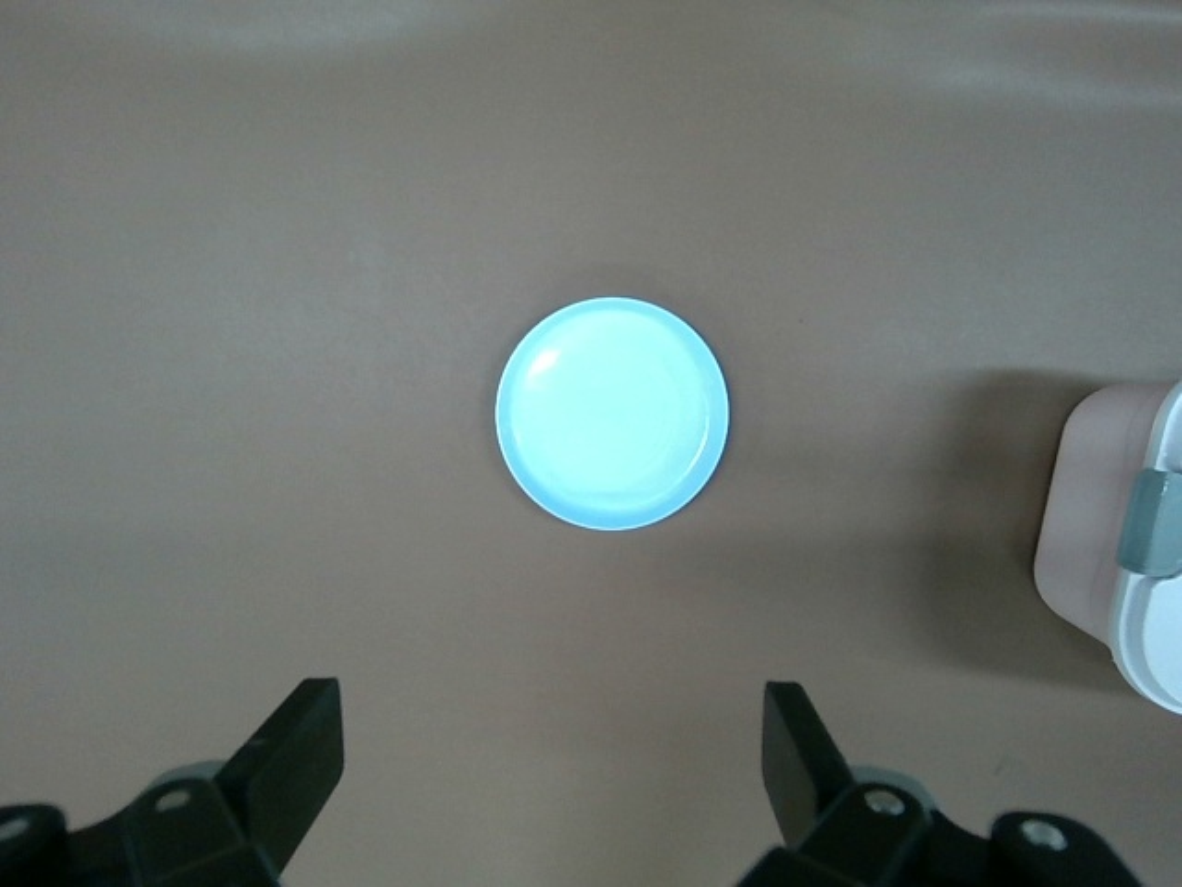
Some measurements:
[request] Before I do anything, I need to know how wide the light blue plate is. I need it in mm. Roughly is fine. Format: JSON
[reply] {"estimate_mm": 187}
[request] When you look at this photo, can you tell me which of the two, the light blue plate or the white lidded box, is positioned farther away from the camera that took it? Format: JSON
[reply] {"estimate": "light blue plate"}
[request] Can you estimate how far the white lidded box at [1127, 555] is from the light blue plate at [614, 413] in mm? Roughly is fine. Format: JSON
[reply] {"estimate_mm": 361}
